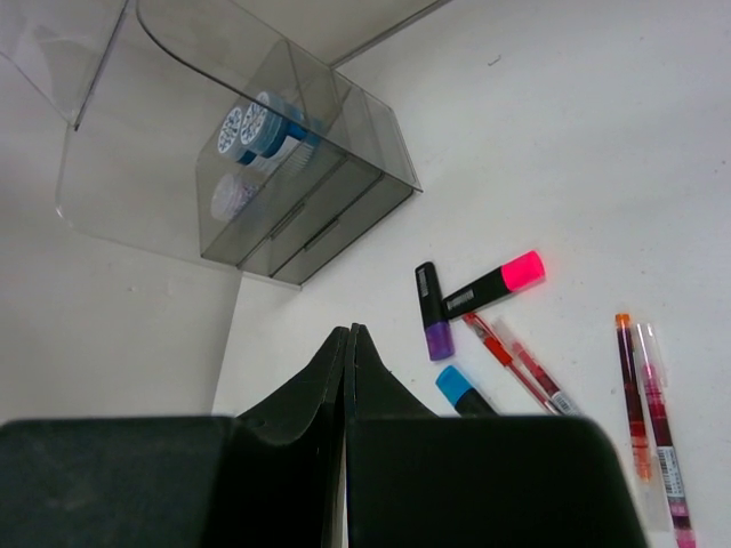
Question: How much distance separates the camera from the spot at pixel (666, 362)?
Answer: Looks like 30.6 centimetres.

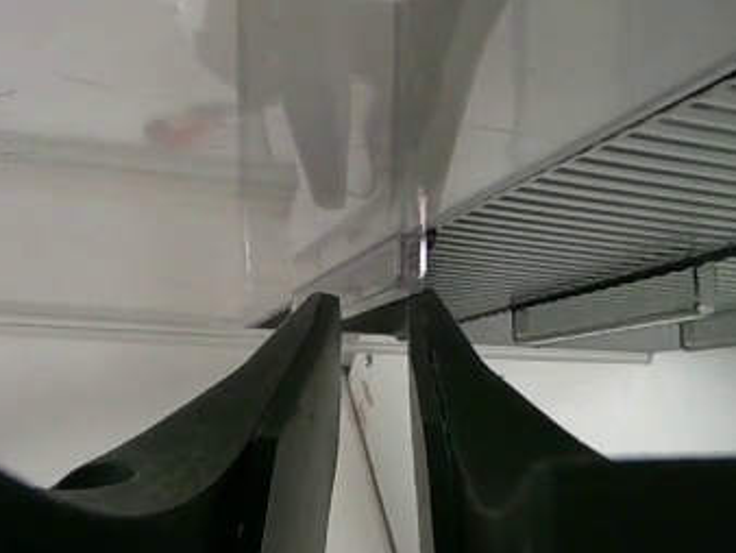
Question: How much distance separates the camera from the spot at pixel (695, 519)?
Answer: Looks like 3.2 centimetres.

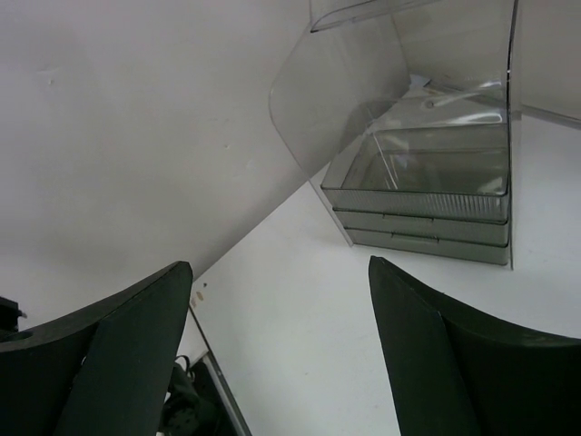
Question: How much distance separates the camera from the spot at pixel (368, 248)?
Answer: Looks like 61.6 centimetres.

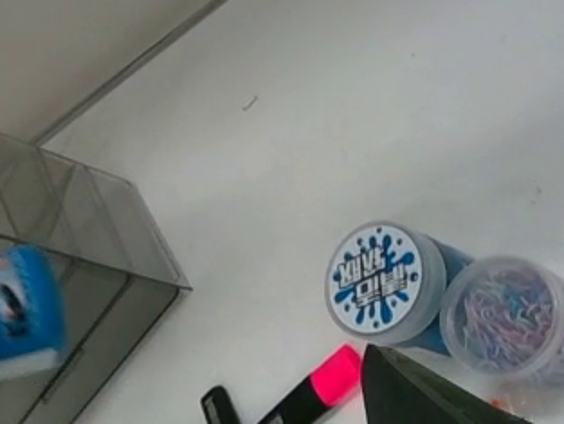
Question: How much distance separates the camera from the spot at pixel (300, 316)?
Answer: Looks like 50.1 centimetres.

